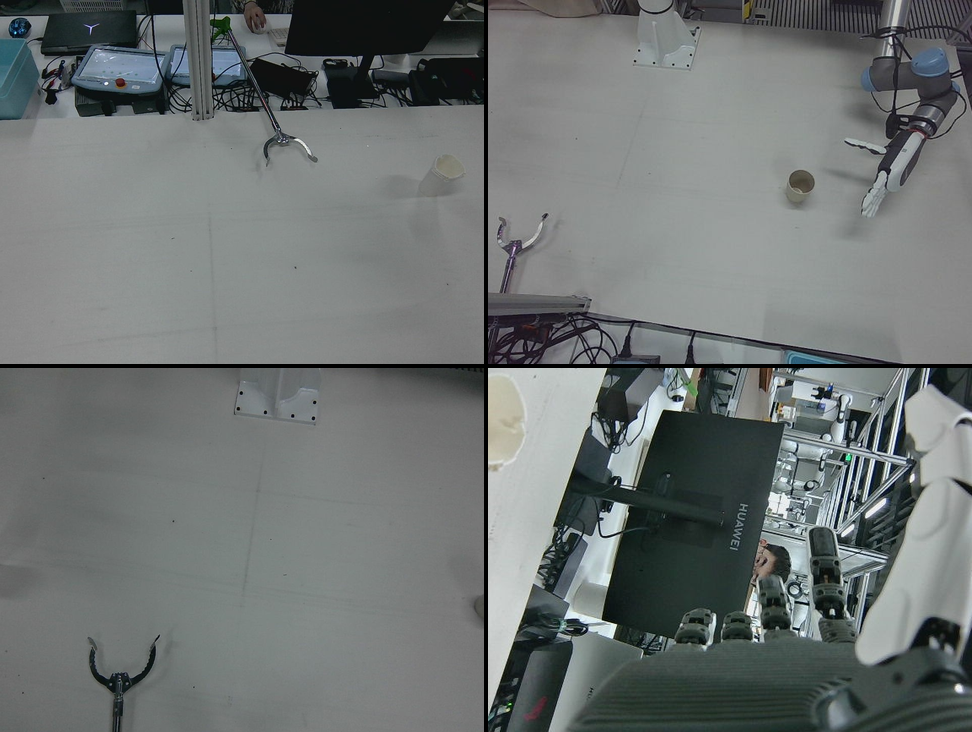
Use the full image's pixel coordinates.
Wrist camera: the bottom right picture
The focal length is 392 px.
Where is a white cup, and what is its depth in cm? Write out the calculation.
Position in the image: (497, 419)
Opposite edges: (500, 373), (500, 468)
Size in the image = 468 − 373 = 95 px
True size ≈ 8.5 cm
Distance from the camera = focal length × true size / size in the image = 392 × 8.5 / 95 = 35.1 cm
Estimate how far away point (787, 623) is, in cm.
22.4
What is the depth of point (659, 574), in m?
0.85
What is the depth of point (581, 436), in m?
0.68
